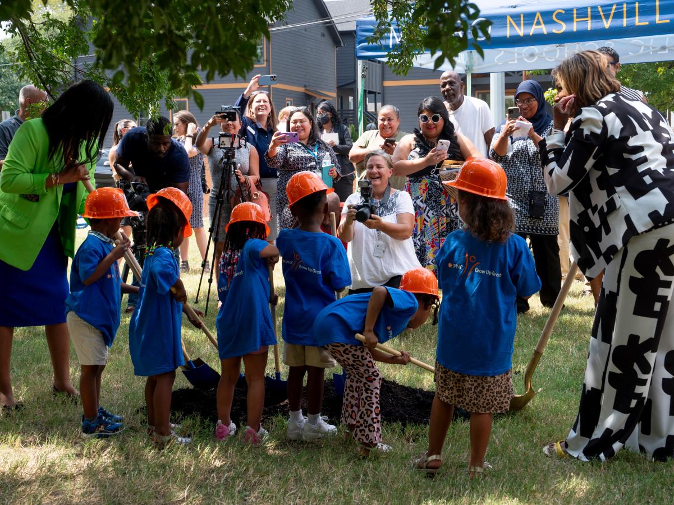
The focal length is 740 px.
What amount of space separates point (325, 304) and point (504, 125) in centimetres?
374

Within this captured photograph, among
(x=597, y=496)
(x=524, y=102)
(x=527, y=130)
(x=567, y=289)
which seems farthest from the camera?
(x=524, y=102)

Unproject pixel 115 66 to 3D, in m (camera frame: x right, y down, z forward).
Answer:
(-0.60, -0.51, 2.00)

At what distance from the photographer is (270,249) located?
13.3 feet

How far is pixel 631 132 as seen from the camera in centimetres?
373

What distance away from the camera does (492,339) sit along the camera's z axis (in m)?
3.59

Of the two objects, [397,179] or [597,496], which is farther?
[397,179]

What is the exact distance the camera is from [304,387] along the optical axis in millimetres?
5254

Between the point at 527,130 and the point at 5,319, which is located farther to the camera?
the point at 527,130

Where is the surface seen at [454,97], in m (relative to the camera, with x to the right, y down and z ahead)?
(1.20, -1.59, 7.54)

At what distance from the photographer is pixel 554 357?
6.06m

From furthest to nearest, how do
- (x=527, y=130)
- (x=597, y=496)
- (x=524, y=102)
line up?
1. (x=524, y=102)
2. (x=527, y=130)
3. (x=597, y=496)

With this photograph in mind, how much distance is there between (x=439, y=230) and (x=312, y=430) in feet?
10.4

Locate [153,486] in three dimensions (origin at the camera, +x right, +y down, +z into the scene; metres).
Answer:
(-0.91, 1.16, 3.63)

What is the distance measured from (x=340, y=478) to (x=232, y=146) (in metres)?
4.42

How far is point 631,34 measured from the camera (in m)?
7.59

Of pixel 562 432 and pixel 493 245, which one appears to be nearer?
pixel 493 245

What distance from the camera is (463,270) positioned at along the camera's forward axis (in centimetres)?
365

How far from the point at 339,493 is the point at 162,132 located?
3969 mm

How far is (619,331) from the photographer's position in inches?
151

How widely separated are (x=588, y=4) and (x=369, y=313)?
545cm

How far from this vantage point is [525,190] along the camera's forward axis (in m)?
7.35

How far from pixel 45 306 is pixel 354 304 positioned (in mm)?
2087
